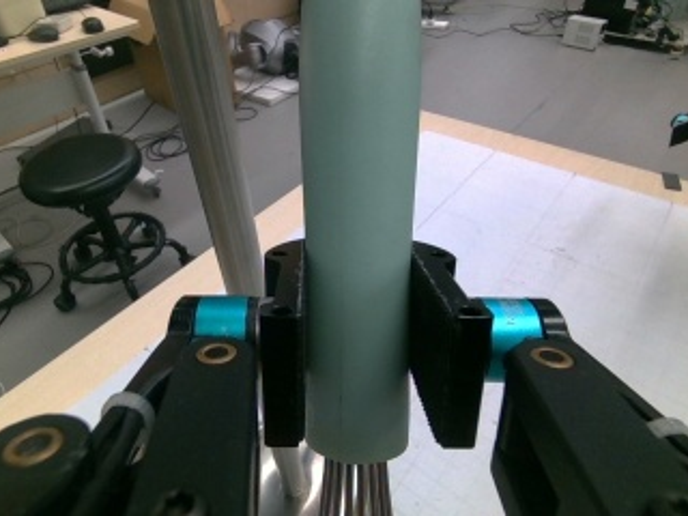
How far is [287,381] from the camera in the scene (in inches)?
3.00

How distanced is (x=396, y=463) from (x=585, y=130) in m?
2.110

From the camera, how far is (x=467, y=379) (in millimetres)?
77

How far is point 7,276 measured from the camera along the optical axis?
1457 mm

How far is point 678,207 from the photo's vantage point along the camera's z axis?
66.6 cm

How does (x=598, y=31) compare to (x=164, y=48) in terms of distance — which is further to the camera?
(x=598, y=31)

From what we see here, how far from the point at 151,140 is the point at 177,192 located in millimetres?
475

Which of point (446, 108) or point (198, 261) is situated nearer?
point (198, 261)

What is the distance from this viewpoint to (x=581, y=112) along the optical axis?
2.228 metres

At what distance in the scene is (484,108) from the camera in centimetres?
227.5

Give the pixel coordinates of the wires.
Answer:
[360,489]

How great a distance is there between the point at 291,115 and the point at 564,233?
1.887 m

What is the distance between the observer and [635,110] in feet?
7.306

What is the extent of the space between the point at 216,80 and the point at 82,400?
0.417m

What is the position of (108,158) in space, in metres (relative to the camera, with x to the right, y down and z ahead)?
(-0.621, -0.264, 1.185)

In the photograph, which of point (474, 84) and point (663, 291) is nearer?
point (663, 291)

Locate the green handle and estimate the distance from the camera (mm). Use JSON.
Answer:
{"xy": [360, 162], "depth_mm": 86}

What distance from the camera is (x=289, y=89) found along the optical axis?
242.8 cm

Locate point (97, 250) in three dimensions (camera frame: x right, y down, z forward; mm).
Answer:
(-799, -24, 1454)
